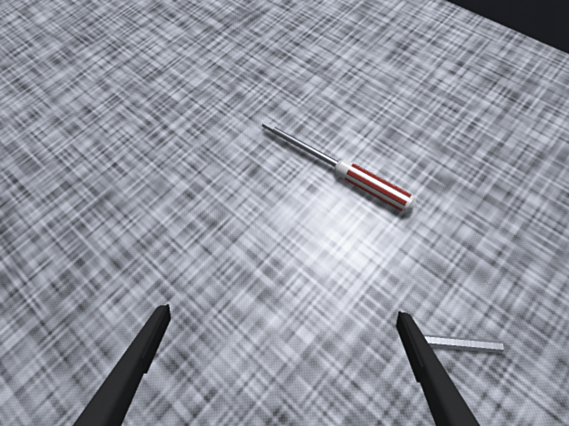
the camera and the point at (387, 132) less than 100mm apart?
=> no
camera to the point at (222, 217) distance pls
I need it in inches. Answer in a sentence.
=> Along the camera's viewing axis, the point at (222, 217) is 9.8in out.
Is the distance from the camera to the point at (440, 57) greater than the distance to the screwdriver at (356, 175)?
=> yes
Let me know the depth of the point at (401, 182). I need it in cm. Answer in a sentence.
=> The depth of the point at (401, 182) is 25.3cm.
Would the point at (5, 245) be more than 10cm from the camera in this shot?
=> yes
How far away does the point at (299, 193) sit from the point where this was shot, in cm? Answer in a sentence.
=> From the viewpoint of this photo, the point at (299, 193) is 25.3cm away.
